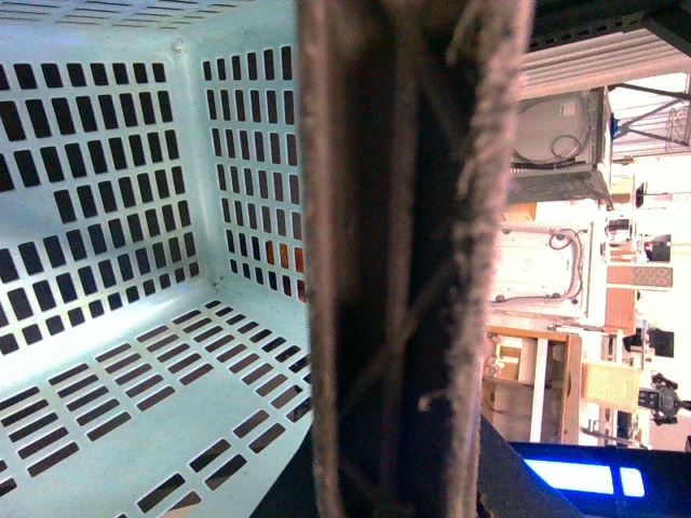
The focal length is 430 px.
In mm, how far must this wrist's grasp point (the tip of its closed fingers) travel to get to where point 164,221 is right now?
123

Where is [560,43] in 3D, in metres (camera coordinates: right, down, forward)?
(0.349, -0.356, 0.688)

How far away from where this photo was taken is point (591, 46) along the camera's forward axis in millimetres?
705

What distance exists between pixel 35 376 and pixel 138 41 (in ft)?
0.434

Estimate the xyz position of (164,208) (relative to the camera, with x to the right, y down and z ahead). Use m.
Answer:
(-0.075, -0.023, 0.180)

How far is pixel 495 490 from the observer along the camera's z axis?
57 mm

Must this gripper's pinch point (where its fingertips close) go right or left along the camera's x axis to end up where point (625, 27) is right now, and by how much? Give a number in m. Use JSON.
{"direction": "right", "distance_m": 0.398}

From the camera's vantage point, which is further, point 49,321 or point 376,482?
point 49,321

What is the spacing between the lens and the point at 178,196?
0.184 meters

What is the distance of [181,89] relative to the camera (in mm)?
178

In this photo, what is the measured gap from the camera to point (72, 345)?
6.55 inches

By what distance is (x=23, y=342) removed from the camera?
0.155 metres

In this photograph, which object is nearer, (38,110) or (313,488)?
(313,488)

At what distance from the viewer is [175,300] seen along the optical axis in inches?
7.61

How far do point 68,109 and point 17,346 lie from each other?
0.087 metres

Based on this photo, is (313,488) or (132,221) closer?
(313,488)

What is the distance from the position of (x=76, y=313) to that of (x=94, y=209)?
0.134 feet

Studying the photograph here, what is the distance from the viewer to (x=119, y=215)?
167 millimetres

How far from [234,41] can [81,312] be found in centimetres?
12.8

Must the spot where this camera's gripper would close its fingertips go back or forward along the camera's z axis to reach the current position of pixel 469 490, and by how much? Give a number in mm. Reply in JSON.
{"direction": "back", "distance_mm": 45}

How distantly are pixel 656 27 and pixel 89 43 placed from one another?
0.738 metres

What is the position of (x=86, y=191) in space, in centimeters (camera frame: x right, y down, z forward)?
(-9.5, -2.7, 15.7)

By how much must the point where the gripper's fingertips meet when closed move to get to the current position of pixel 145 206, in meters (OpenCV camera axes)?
(-0.090, -0.045, 0.072)

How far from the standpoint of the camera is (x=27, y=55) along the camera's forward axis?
14.3 centimetres

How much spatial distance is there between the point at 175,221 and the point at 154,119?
42mm
